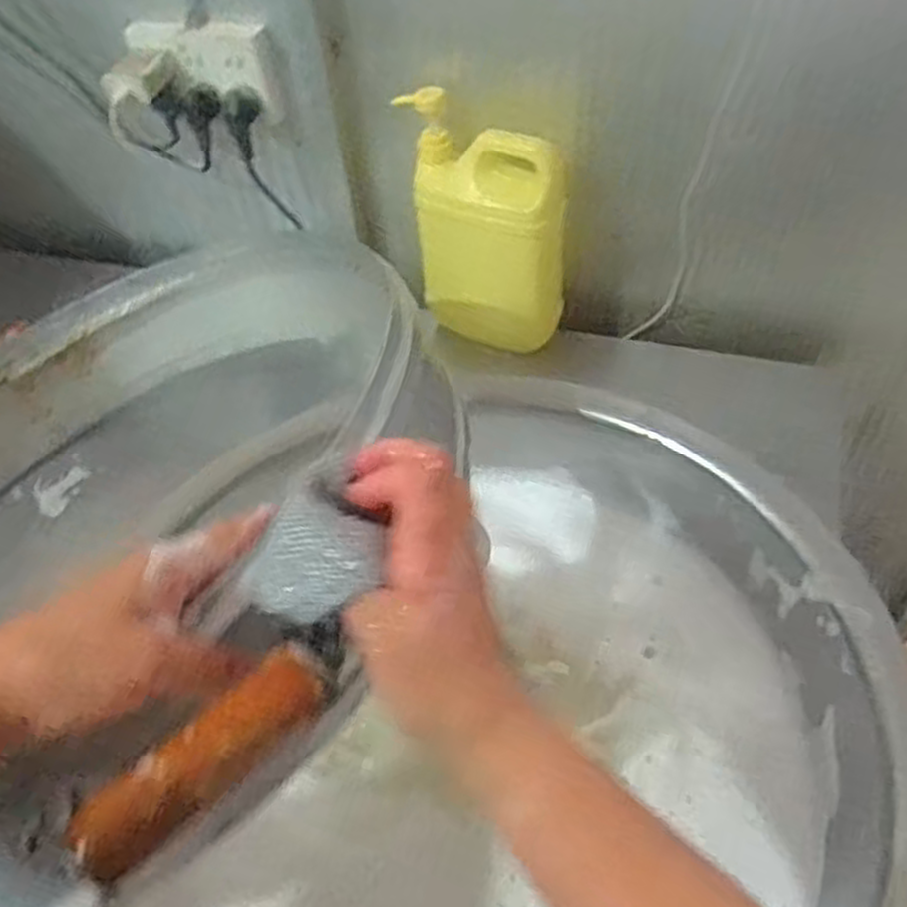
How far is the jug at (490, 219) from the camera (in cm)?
79.1
